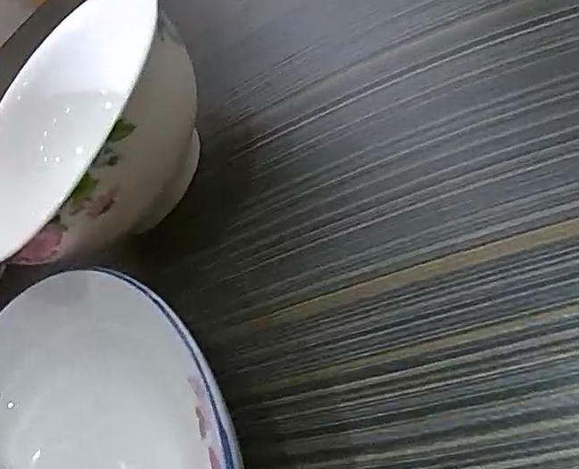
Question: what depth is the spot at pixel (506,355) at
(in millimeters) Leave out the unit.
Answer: 106

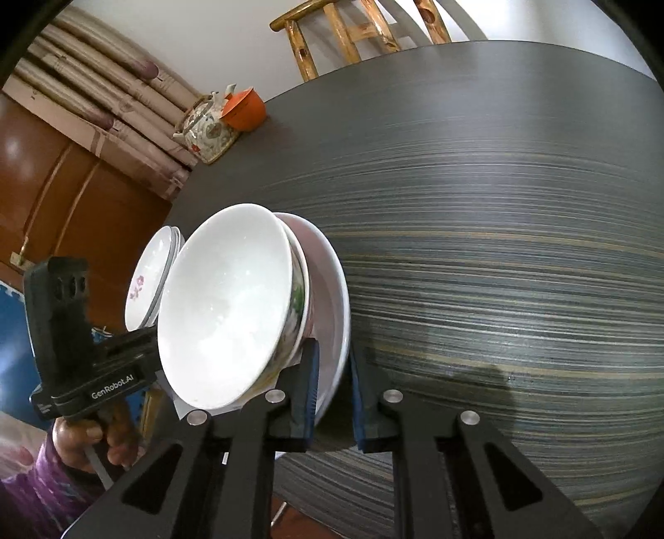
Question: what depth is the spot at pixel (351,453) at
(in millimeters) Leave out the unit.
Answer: 125

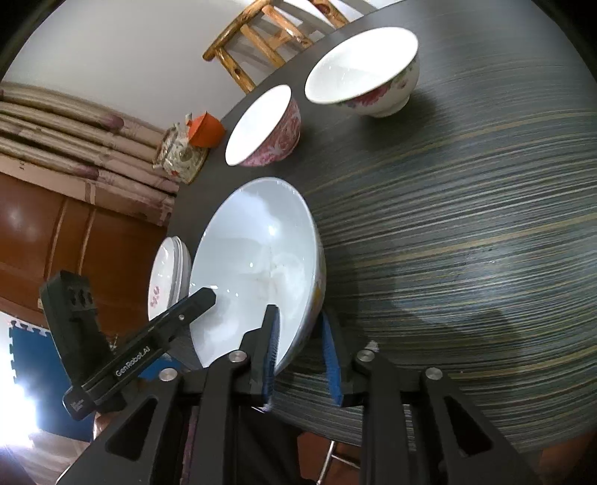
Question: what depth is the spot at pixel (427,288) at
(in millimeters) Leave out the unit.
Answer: 117

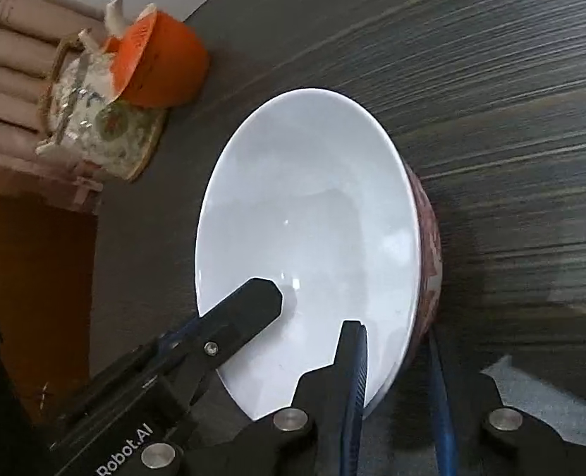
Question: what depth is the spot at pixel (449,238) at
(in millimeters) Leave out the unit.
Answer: 158

